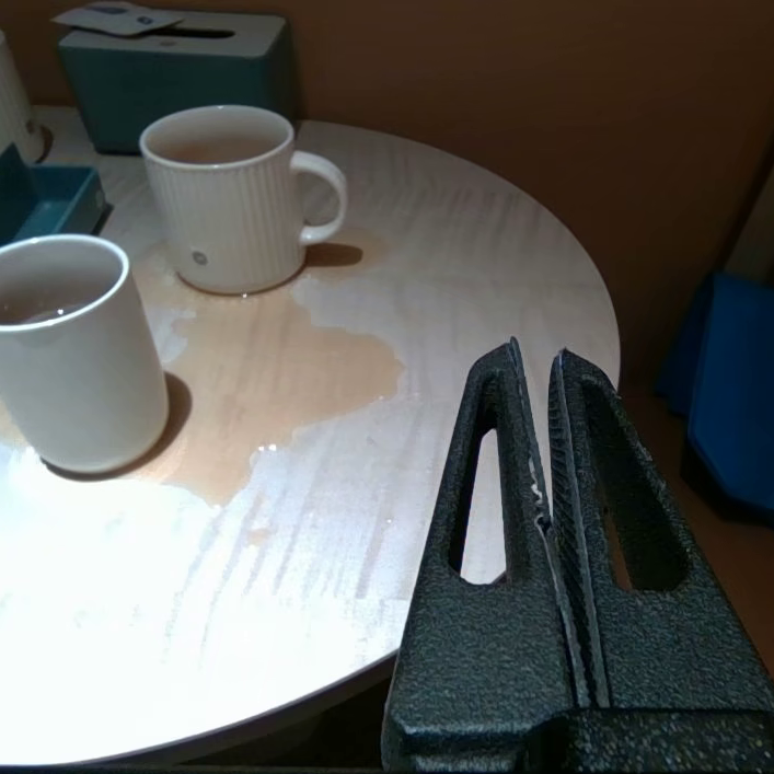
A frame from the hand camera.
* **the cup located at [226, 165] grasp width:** 11cm.
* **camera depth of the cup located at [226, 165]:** 41cm.
